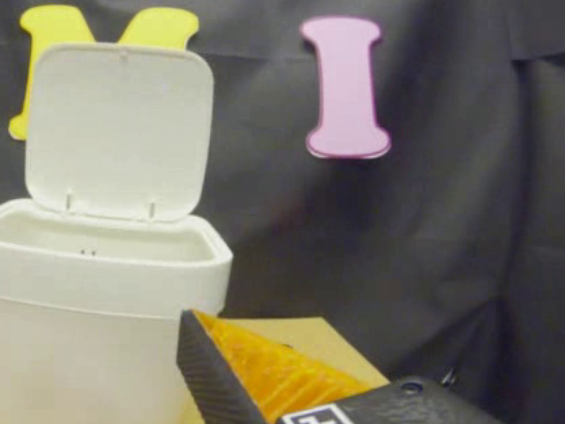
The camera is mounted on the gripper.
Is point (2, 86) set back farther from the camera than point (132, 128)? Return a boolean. true
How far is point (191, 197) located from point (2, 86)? about 54.2 centimetres
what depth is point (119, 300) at about 26.0 centimetres
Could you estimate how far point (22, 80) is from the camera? about 67.6 centimetres
